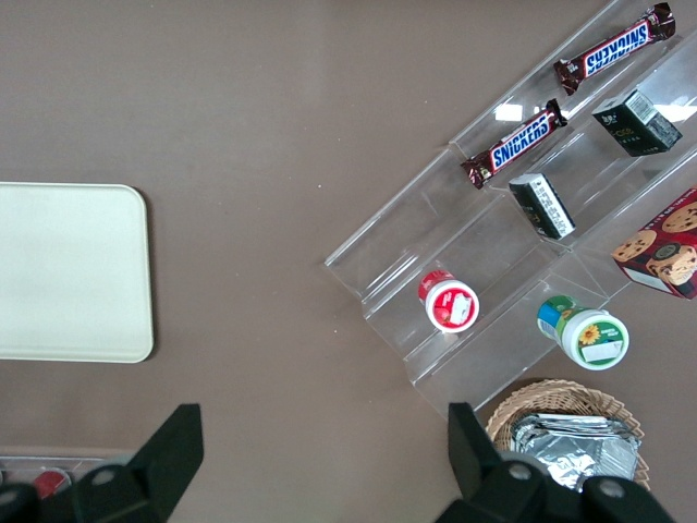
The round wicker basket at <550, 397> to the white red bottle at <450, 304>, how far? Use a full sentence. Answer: The distance separating the round wicker basket at <550, 397> and the white red bottle at <450, 304> is roughly 31.8 centimeters.
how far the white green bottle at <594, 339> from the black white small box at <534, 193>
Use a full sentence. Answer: A string stretched from the white green bottle at <594, 339> to the black white small box at <534, 193> would measure 15.0 centimeters.
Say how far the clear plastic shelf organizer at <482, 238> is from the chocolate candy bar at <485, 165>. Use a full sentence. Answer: The real-world distance between the clear plastic shelf organizer at <482, 238> and the chocolate candy bar at <485, 165> is approximately 12.3 centimeters.
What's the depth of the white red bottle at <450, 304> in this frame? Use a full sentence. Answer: The white red bottle at <450, 304> appears at a camera distance of 41.0 centimeters.
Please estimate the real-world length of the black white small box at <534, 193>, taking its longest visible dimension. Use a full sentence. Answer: The longest side of the black white small box at <534, 193> is approximately 7.7 centimeters.
